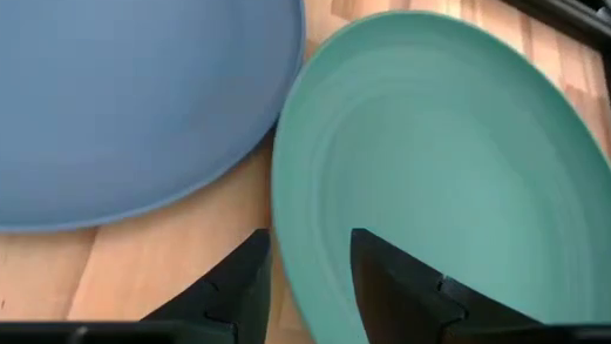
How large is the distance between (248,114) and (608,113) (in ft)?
1.165

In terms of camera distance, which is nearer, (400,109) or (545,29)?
(400,109)

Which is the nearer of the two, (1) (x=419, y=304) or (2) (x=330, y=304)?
(1) (x=419, y=304)

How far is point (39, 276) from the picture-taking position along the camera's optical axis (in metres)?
0.149

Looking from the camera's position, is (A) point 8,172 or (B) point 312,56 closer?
(A) point 8,172

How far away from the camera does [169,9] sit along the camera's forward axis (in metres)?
0.207

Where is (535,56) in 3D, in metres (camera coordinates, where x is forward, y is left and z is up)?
(0.350, -0.204, 0.102)

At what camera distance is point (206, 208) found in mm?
187

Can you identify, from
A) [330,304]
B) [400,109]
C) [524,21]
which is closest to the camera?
[330,304]

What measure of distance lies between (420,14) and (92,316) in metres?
0.245

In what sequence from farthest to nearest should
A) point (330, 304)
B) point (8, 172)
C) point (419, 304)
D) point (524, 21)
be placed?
point (524, 21)
point (330, 304)
point (8, 172)
point (419, 304)

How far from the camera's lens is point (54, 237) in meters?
0.155

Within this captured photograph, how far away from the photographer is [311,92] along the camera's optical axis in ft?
0.661

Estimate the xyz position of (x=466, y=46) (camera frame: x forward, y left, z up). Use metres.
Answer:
(0.267, -0.109, 0.086)

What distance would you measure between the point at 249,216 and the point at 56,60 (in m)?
0.120

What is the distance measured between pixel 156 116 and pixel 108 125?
0.022 metres

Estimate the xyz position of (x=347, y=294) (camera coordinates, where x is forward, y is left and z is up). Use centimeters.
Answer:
(19.8, -2.2, -6.4)

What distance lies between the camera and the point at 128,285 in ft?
0.530

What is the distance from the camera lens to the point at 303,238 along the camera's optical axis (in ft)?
0.628

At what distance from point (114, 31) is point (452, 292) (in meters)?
0.198

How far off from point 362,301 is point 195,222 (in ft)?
0.359

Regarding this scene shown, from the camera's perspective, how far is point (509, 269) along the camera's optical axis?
0.841 feet

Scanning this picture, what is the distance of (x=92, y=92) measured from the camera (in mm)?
175
